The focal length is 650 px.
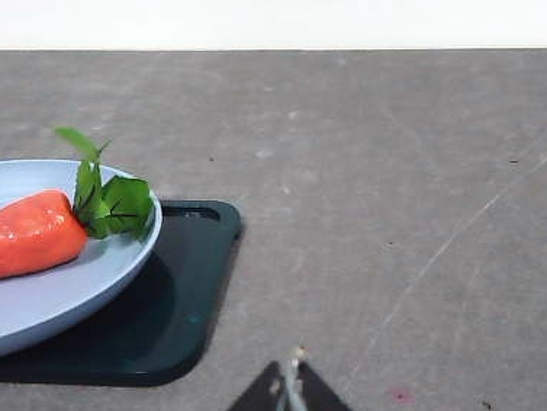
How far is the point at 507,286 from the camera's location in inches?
13.56

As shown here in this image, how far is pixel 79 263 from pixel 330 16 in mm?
456

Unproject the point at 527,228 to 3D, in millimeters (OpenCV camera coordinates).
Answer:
(153, 14, 393)

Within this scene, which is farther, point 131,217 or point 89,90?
point 89,90

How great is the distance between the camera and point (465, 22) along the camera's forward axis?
0.705 meters

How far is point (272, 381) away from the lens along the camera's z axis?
0.378 feet

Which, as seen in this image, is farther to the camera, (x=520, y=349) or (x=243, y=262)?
(x=243, y=262)

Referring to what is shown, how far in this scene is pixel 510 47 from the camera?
71.2 cm

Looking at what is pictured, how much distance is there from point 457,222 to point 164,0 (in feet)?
1.520

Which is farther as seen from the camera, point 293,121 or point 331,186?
point 293,121

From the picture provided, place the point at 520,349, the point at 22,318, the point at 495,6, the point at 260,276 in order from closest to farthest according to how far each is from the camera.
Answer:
the point at 520,349
the point at 22,318
the point at 260,276
the point at 495,6

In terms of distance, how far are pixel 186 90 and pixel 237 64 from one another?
0.086 m

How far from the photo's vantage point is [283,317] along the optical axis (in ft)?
1.091

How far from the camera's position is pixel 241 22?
0.733 meters

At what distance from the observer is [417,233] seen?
0.397 meters

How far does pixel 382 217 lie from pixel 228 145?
15.9 centimetres

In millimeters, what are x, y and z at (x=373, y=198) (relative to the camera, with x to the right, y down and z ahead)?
(67, -5, 438)

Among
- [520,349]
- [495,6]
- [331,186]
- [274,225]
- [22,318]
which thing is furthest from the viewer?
[495,6]

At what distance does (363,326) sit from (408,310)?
0.087 feet

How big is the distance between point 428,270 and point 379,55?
39.8 centimetres

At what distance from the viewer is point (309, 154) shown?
50.1 cm

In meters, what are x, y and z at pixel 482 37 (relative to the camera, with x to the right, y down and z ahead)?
(0.223, -0.179, 0.710)

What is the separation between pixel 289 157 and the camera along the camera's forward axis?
500mm
